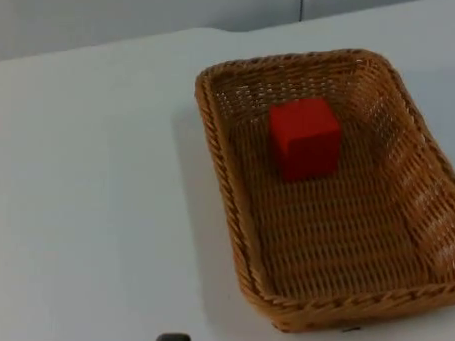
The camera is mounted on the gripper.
- the red cube - width: 6 cm.
- estimated 3D distance, the basket at pixel 379,240 to the red cube at pixel 303,125: 11 cm.
- the basket depth: 50 cm.
